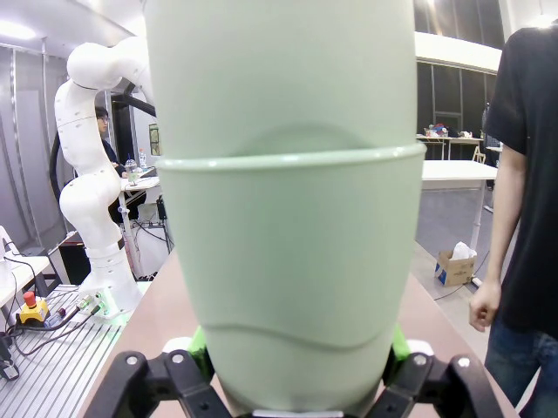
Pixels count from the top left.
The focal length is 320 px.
- The point at (44, 100) or the point at (374, 118): which one is nearer the camera?
- The point at (374, 118) sits closer.
- Distance from the point at (326, 187) to the point at (203, 32)?
- Close to 4.1 cm.
- Find the distance between the point at (44, 100) and the point at (374, 118).
- My estimate is 431.5 cm.
- The point at (310, 323) — depth?
- Estimated at 7.4 cm.
- How far is the point at (203, 32) from me, looking through this camera?
- It's about 5.5 cm away.
- Camera-to-point at (369, 218) range?
- Its depth is about 6.6 cm.
- The point at (83, 192) closer than 30 cm to the lens?
- no
